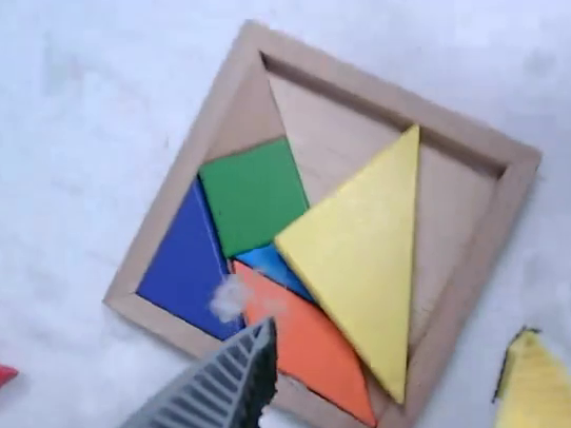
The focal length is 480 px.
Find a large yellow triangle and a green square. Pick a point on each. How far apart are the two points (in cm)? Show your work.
Large yellow triangle: at (360, 260), depth ≈ 16.0 cm
Green square: at (254, 194), depth ≈ 16.5 cm
Difference across the image ≈ 4.2 cm
Depth difference = 16.5 - 16.0 = 0.5 cm
Total distance = √(difference across the image² + depth difference²) = √(4.2² + 0.5²) = 4.2 cm
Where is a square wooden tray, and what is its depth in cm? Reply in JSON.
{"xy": [513, 196], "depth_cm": 15.9}
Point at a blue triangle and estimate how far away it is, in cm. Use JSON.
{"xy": [183, 265], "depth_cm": 16.7}
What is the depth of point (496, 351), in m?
0.161
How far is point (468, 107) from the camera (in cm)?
16.2
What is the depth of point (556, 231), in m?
0.159
